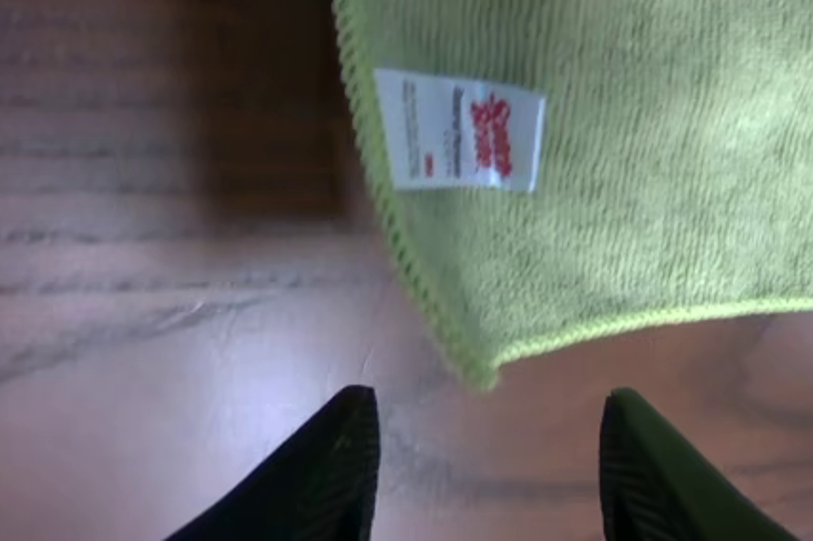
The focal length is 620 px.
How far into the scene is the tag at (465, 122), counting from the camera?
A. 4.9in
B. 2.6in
A
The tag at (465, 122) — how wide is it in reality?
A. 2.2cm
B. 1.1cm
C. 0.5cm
A
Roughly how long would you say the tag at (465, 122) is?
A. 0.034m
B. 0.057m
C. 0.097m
A
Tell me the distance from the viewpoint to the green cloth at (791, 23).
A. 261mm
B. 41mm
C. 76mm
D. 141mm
D
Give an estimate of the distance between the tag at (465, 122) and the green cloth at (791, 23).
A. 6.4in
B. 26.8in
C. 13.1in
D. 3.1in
D
